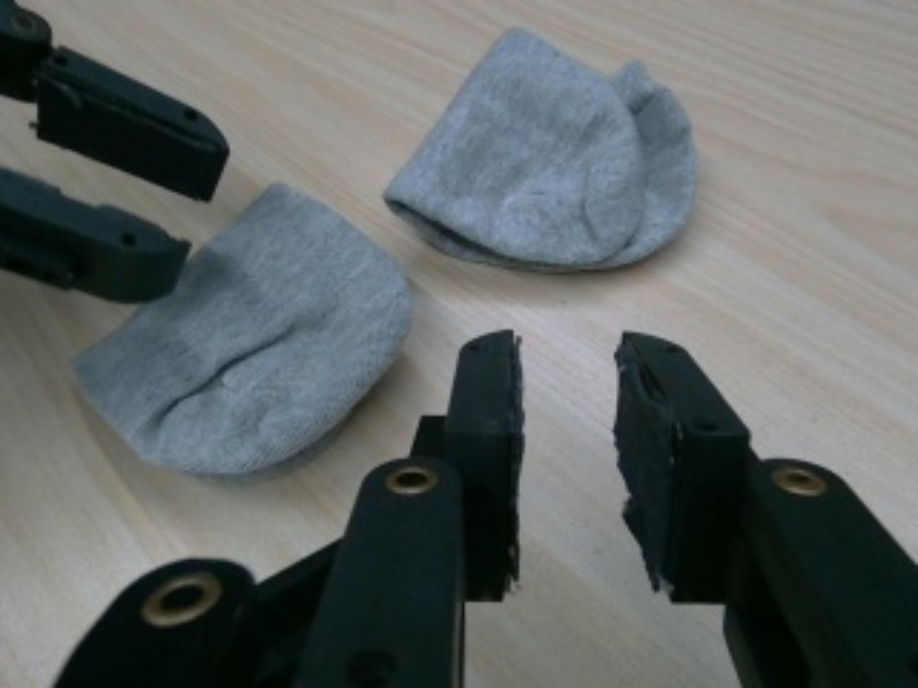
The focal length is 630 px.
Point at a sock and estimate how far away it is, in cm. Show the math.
Location: (236, 365)
Edges: (139, 454), (374, 247)
Apparent size = √((374 − 139)² + (454 − 247)²) = 313 px
Actual size ≈ 7.3 cm
Depth = focal length × actual size ÷ apparent size = 630 × 7.3 ÷ 313 = 14.7 cm
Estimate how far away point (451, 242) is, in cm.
18.8
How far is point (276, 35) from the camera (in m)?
0.27
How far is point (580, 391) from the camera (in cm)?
16.3
